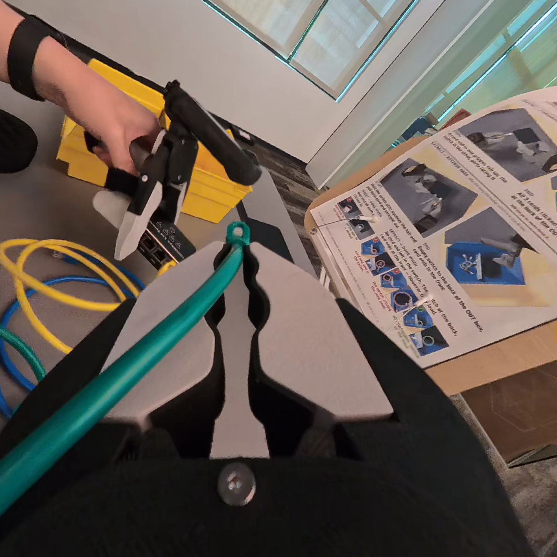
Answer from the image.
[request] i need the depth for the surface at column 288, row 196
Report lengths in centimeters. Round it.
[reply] Approximately 293 centimeters
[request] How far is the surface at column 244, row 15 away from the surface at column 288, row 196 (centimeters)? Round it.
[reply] Approximately 148 centimeters
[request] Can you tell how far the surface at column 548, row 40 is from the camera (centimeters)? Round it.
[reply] Approximately 366 centimeters
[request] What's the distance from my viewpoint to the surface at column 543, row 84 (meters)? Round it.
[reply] Approximately 4.16 meters
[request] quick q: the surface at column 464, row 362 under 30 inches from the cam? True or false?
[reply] True
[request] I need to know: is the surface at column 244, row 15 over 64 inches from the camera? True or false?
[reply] True
